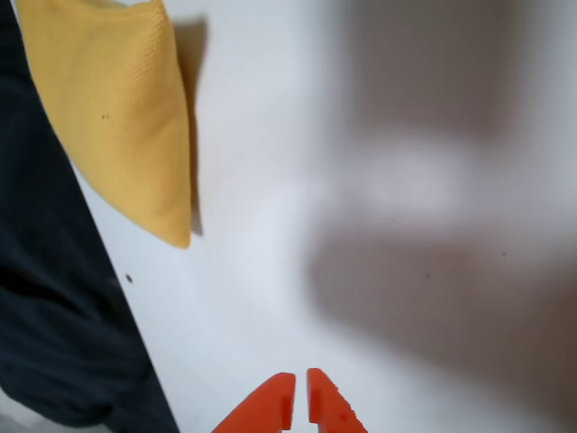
Q: Between the point at (486, 96) and the bag located at (117, 117), what's the distance? Answer in a sentence.
A: The real-world distance between the point at (486, 96) and the bag located at (117, 117) is approximately 11.0 cm.
Q: How far away from the viewer does the bag located at (117, 117) sit? Answer in a sentence.
A: The image puts the bag located at (117, 117) at a depth of 10.6 cm.
Q: What's the distance to the point at (177, 168) from the camera position? Answer in a sentence.
A: The image puts the point at (177, 168) at a depth of 12.7 cm.
Q: From where the camera is, is the point at (159, 371) the more distant one compared to the point at (511, 383)? Write 1 for yes and 0 for no.
A: 1
